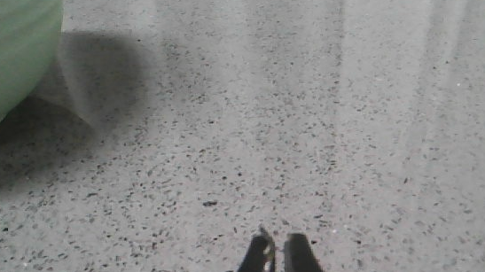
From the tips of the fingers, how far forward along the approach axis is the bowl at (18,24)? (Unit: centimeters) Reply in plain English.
10 centimetres more.
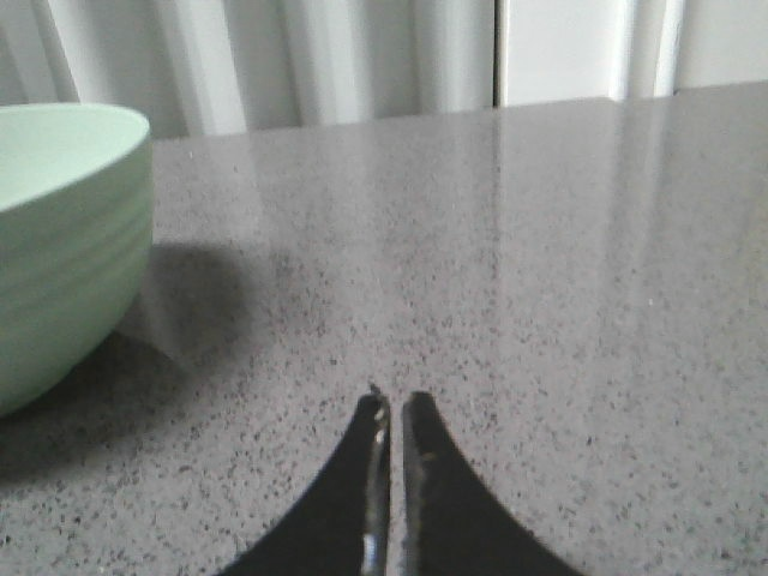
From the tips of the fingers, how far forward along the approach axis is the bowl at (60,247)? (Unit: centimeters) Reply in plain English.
9 centimetres more.
